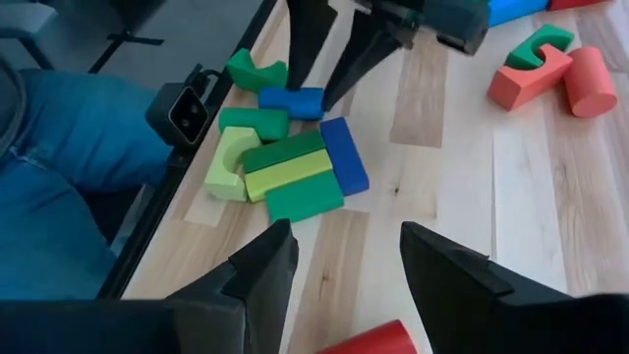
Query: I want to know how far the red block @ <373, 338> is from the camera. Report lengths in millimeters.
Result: Around 193 millimeters
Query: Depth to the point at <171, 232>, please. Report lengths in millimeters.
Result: Around 274 millimeters
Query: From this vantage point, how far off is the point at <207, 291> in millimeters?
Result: Around 60 millimeters
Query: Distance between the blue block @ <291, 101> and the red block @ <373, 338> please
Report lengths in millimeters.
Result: Around 213 millimeters
